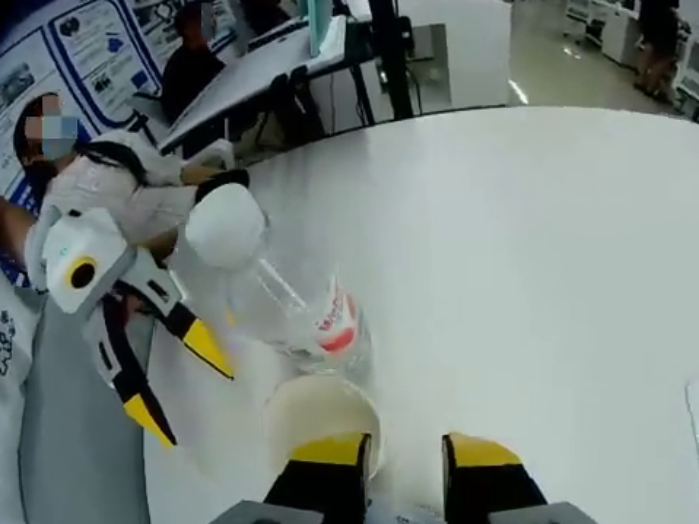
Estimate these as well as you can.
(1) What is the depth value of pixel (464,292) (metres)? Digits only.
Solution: 0.251
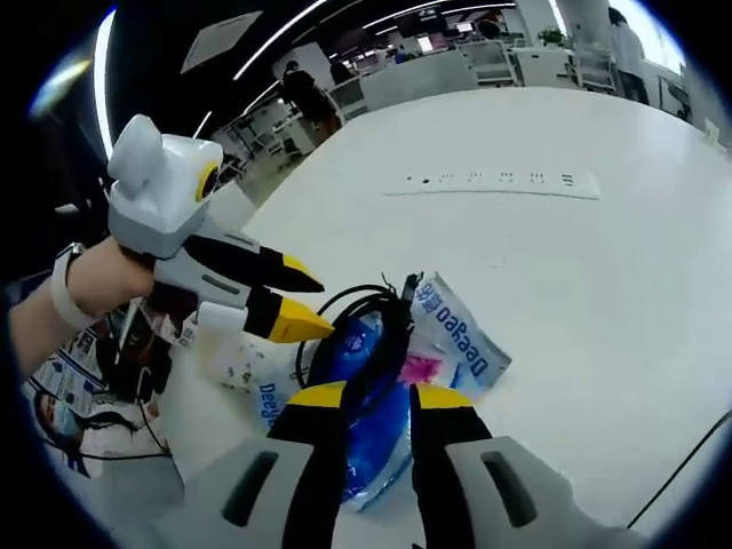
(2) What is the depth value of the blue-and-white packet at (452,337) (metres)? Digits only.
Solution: 0.164
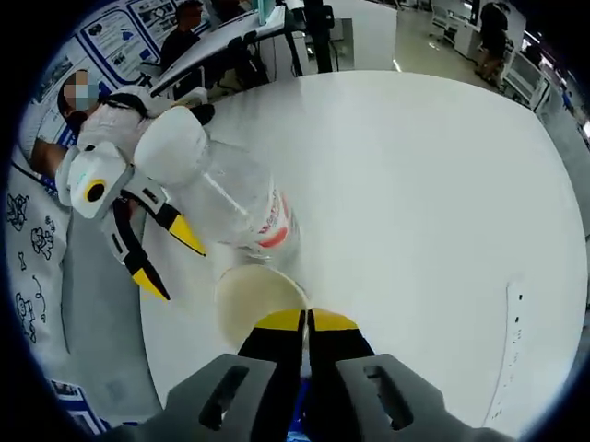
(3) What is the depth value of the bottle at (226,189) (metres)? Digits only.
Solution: 0.085
